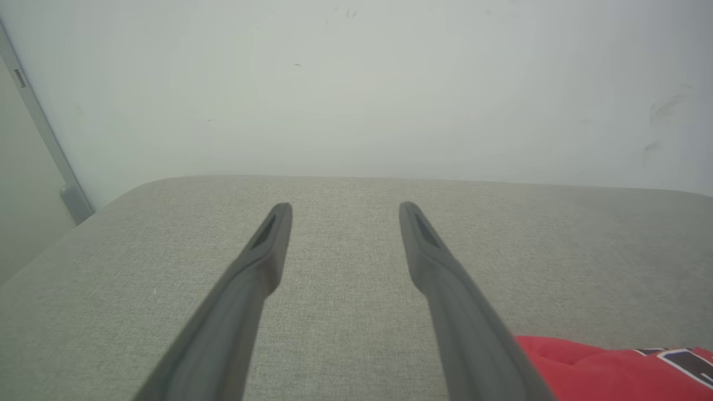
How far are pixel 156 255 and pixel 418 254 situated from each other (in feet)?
1.07

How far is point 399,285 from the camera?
0.27 meters

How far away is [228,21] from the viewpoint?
525mm

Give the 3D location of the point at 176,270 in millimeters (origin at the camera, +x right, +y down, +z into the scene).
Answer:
(-184, 84, 279)

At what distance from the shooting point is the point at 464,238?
326mm

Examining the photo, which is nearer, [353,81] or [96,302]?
[96,302]

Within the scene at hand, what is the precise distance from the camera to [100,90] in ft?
1.96

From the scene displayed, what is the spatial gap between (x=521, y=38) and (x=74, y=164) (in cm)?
111.3

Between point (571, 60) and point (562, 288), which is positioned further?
point (571, 60)

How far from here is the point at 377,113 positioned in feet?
2.00

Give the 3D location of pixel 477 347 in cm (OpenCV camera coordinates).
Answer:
(2.6, 3.3, 5.7)

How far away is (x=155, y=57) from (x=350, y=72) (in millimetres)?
410

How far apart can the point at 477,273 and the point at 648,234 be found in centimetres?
26.6

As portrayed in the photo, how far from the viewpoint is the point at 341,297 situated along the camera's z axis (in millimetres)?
253

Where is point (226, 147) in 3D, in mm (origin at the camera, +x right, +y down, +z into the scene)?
(-309, -105, 662)

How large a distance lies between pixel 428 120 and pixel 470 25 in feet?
0.64

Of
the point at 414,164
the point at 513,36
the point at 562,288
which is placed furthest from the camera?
the point at 414,164

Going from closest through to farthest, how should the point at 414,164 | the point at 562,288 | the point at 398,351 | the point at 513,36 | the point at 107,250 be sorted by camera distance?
1. the point at 398,351
2. the point at 562,288
3. the point at 107,250
4. the point at 513,36
5. the point at 414,164

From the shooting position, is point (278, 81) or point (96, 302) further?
point (278, 81)

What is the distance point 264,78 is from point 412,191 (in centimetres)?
39.9

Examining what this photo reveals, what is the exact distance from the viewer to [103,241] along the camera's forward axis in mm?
326

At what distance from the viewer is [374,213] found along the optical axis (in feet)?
1.23

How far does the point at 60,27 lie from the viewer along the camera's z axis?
1.741ft
